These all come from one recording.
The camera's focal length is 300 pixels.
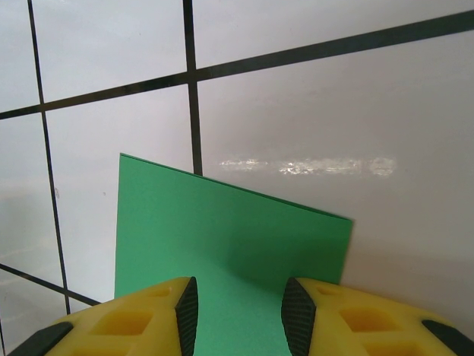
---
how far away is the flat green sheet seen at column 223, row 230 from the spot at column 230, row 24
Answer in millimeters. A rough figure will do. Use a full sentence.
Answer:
The distance of the spot at column 230, row 24 from the flat green sheet seen at column 223, row 230 is about 65 mm.
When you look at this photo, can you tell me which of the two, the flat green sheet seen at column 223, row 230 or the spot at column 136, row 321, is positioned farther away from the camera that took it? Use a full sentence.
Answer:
Looking at the flat green sheet seen at column 223, row 230 and the spot at column 136, row 321, the one further back is the flat green sheet seen at column 223, row 230.
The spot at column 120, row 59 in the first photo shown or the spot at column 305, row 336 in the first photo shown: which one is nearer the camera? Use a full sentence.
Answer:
Looking at the spot at column 120, row 59 in the first photo shown and the spot at column 305, row 336 in the first photo shown, the camera sits closer to the spot at column 305, row 336 in the first photo shown.
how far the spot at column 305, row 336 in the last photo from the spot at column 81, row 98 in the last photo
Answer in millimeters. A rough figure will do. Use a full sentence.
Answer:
The straight-line distance between the spot at column 305, row 336 in the last photo and the spot at column 81, row 98 in the last photo is 131 mm.
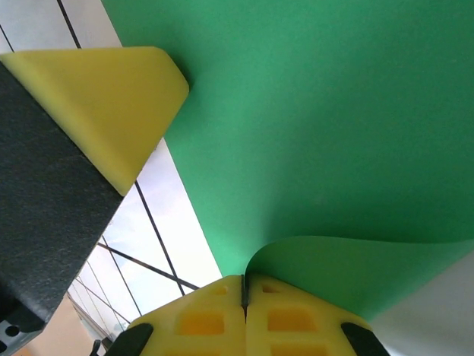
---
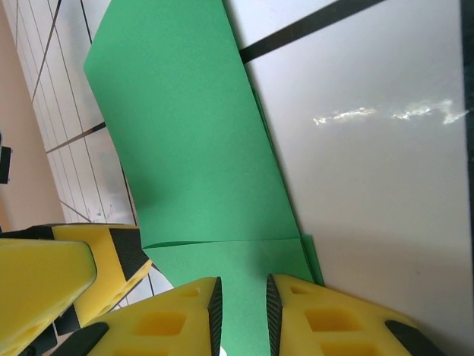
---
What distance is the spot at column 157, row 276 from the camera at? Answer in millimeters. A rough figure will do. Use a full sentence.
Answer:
The spot at column 157, row 276 has a depth from the camera of 205 mm.
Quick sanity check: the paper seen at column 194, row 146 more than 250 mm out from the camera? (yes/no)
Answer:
no
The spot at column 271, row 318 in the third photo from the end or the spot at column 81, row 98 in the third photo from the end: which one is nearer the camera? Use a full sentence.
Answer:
Of the spot at column 271, row 318 in the third photo from the end and the spot at column 81, row 98 in the third photo from the end, the one in front from the camera's view is the spot at column 271, row 318 in the third photo from the end.
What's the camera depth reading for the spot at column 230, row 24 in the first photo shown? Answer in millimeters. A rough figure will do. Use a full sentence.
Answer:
From the lens, the spot at column 230, row 24 in the first photo shown is about 91 mm away.
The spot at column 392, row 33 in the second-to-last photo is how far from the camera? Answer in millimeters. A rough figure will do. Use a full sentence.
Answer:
In camera coordinates, the spot at column 392, row 33 in the second-to-last photo has a depth of 50 mm.
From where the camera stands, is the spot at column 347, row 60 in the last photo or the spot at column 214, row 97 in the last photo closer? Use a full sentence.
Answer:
Checking the spot at column 347, row 60 in the last photo against the spot at column 214, row 97 in the last photo, the one with less depth is the spot at column 347, row 60 in the last photo.
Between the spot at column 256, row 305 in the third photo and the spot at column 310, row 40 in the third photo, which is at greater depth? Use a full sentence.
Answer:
From the camera's viewpoint, the farther of the spot at column 256, row 305 in the third photo and the spot at column 310, row 40 in the third photo is the spot at column 256, row 305 in the third photo.
